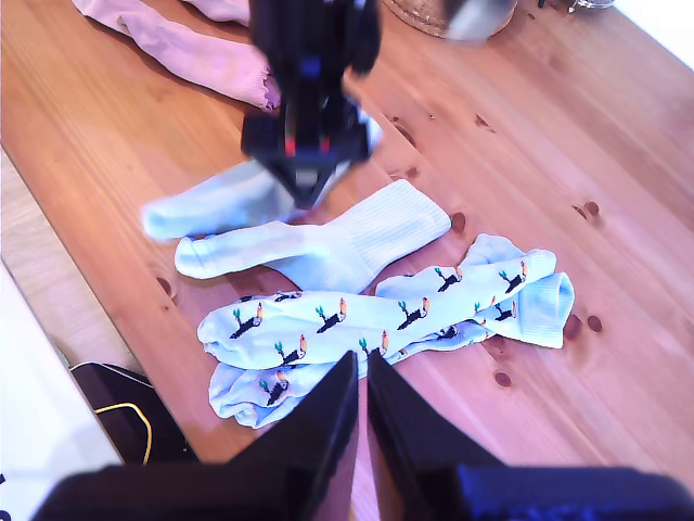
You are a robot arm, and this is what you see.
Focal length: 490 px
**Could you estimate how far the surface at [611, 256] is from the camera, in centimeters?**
47.7 centimeters

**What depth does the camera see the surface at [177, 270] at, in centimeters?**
39.2 centimeters

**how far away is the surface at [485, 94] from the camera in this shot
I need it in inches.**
21.7 inches

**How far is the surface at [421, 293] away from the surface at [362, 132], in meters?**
0.166 meters

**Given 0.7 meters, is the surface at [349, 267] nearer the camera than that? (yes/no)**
Yes

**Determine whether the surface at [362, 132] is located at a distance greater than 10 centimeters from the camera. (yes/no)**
Yes

